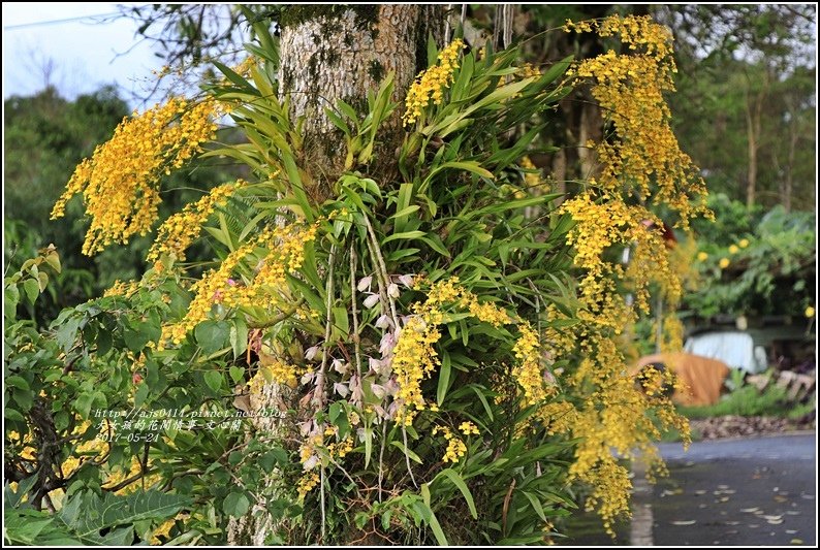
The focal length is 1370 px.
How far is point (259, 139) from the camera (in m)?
3.709
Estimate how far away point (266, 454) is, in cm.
352.9
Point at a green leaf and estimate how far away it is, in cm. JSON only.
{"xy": [115, 514], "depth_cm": 344.5}
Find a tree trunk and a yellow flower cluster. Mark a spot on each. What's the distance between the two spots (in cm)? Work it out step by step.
Tree trunk: pixel (315, 87), depth ≈ 375.3 cm
Yellow flower cluster: pixel (650, 260), depth ≈ 398.7 cm
Offset across the image ≈ 106.6 cm
Depth offset = 398.7 - 375.3 = 23.4 cm
Distance = sqrt(offset across the image^2 + depth offset^2) = sqrt(106.6^2 + 23.4^2) = 109.1 cm
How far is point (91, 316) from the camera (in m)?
3.447
